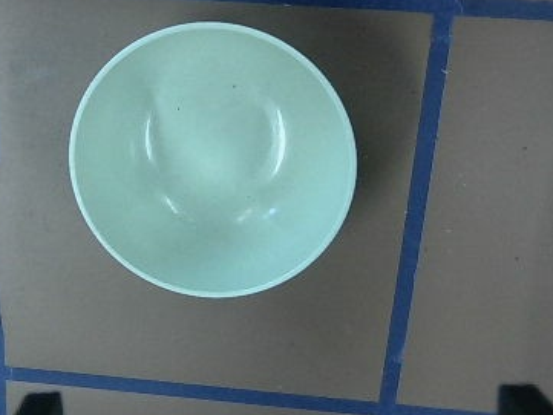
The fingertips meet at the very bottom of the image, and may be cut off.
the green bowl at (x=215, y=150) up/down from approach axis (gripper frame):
0.030 m up.
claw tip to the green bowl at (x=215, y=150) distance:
0.233 m.
